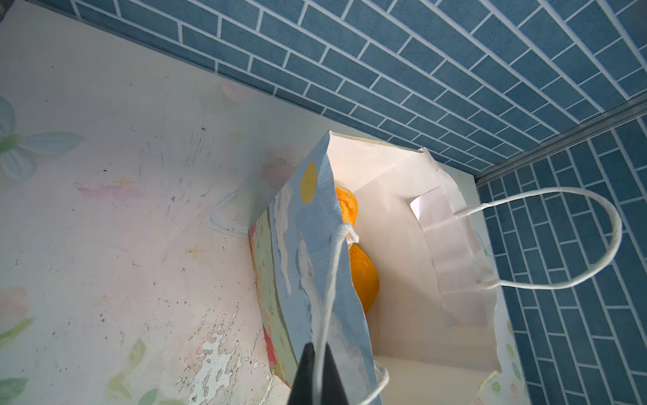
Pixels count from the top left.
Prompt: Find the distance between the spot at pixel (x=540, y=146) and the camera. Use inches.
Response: 26.7 inches, roughly.

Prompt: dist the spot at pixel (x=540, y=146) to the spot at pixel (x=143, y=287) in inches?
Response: ~40.2 inches

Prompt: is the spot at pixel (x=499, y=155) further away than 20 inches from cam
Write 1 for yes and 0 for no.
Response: 1

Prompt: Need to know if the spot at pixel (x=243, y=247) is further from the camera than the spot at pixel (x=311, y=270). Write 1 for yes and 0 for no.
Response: 1

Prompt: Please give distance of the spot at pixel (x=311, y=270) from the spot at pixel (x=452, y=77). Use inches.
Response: I get 21.2 inches.

